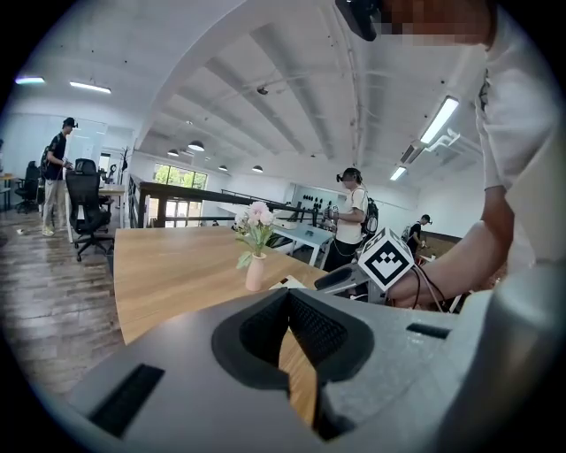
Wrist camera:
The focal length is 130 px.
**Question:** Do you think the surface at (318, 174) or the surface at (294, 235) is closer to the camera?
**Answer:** the surface at (294, 235)

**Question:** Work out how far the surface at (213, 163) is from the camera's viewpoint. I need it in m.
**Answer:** approximately 6.18 m

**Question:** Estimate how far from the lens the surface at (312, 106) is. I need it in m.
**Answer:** approximately 2.75 m

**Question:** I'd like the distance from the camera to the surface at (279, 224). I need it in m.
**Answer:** approximately 1.65 m

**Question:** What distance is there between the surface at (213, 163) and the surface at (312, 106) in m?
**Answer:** approximately 5.63 m

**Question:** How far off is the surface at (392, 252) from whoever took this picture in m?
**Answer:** approximately 0.17 m

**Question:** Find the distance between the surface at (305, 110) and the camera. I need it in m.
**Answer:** approximately 2.78 m

